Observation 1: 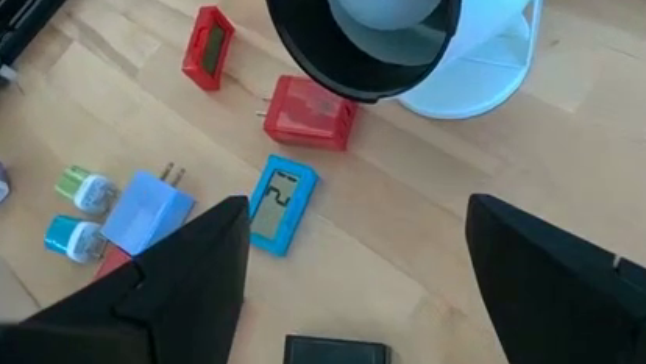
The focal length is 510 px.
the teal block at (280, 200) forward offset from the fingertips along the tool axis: 21.7cm.
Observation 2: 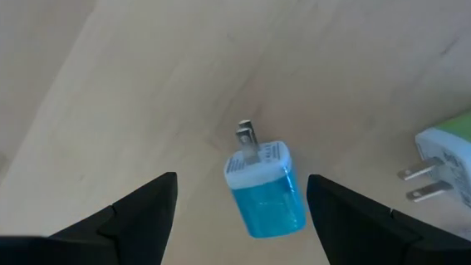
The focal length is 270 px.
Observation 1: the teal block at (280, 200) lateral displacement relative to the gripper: Left by 3.6cm.
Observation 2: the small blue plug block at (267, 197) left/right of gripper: Right.
